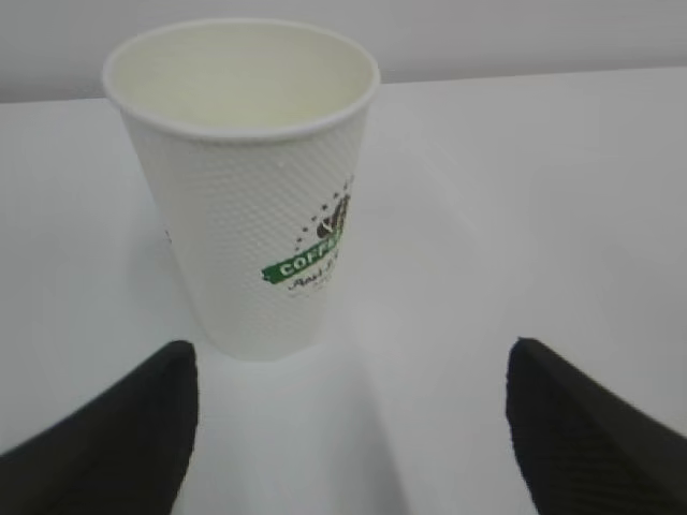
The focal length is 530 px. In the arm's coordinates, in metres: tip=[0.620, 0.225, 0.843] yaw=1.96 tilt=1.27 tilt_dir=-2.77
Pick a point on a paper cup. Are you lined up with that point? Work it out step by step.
Paper cup: at (244, 112)
Going straight down, the gripper lands: below the image
Gap right in the image ≈ -0.046 m
Gap up in the image ≈ 0.130 m
Image right, in the arm's axes = (cos(yaw), sin(yaw)) = (cos(1.96), sin(1.96)) = (-0.379, 0.925)
Image up, in the arm's axes = (-sin(yaw), cos(yaw)) = (-0.925, -0.379)
Move = gap right × image right + gap up × image up = -0.046 × (-0.379, 0.925) + 0.130 × (-0.925, -0.379) = (-0.103, -0.092) m
Target = tip + move = (0.620, 0.225) + (-0.103, -0.092) = (0.517, 0.133) m
Distance to move = √((-0.103)² + (-0.092)²) = 0.138 m
Lined up (within 0.02 m)? 0.138 ≥ 0.02, so no
